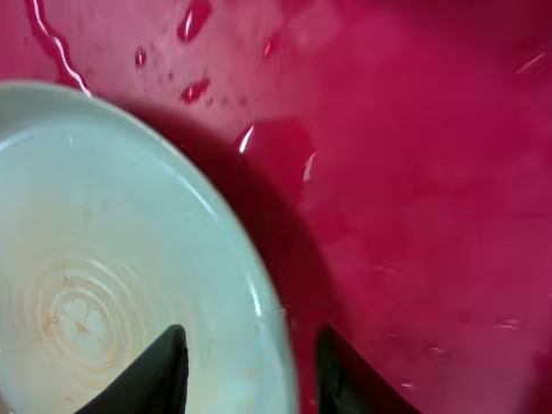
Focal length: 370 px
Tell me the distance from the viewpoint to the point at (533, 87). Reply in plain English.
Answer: About 4 in.
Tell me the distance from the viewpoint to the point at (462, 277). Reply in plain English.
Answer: About 4 in.
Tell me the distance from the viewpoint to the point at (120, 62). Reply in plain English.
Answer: About 5 in.
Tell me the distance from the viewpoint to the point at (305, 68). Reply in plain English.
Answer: About 4 in.
